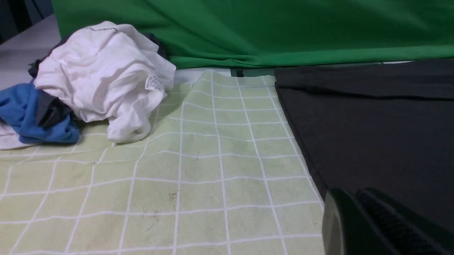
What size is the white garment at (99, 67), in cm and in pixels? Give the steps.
True size ≈ 16.7 cm
Edges: (65, 43), (155, 107)
Size in the image = √((155 - 65)² + (107 - 43)²) = 110 px
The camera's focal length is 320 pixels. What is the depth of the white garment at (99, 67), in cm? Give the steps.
Distance from the camera = focal length × true size / size in the image = 320 × 16.7 / 110 = 48.6 cm
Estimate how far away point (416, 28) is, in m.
0.629
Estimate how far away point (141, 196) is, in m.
0.332
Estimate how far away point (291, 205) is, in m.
0.321
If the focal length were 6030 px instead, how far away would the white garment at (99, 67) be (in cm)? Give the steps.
Distance from the camera = focal length × true size / size in the image = 6030 × 16.7 / 110 = 915.5 cm
